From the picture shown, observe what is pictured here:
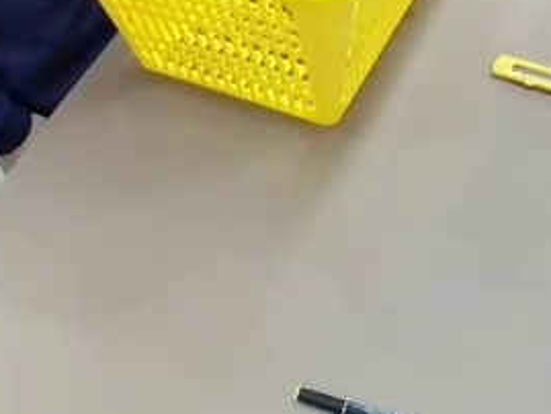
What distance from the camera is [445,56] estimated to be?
2.059 ft

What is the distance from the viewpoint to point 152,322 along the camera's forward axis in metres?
0.527

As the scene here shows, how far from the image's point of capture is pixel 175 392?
0.499 metres

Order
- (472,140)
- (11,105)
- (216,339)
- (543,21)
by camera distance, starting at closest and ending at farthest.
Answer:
1. (216,339)
2. (472,140)
3. (543,21)
4. (11,105)

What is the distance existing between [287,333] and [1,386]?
8.61 inches

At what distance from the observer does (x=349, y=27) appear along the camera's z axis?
478 millimetres

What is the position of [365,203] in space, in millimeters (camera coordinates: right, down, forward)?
(68, -3, 558)

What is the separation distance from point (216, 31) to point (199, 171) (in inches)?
4.66

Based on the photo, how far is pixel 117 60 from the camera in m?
0.669

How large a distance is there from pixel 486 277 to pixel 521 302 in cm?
3.1

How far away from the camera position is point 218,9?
0.494 m

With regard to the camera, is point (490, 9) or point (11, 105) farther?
point (11, 105)

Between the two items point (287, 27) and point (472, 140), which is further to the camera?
point (472, 140)

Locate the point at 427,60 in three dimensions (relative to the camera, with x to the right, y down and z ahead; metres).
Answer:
(0.128, -0.128, 0.626)

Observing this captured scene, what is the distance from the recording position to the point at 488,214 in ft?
1.772

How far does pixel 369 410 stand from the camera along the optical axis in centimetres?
46.7

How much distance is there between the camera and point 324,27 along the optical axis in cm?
46.3

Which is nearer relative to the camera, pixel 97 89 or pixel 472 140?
pixel 472 140

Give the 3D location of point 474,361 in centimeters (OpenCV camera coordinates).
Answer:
(13.4, 10.4, 48.2)

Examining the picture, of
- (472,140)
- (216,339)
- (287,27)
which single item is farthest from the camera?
(472,140)

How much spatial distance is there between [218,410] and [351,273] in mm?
136

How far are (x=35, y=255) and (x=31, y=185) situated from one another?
6.8cm

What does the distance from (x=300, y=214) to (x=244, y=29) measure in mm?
144
